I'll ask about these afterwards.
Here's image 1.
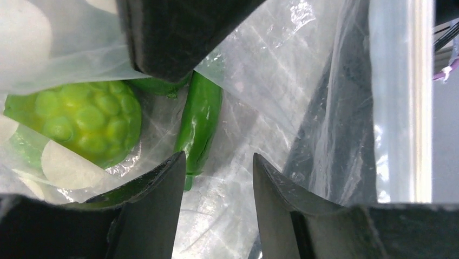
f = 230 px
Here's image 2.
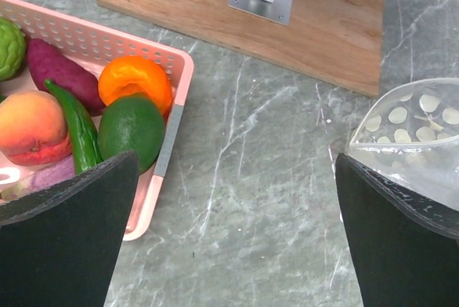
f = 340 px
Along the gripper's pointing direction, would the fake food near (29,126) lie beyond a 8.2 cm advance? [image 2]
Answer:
yes
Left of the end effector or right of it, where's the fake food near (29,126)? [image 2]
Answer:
left
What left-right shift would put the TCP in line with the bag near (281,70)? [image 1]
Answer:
right by 5.6 cm
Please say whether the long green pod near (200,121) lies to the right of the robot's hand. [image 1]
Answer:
no
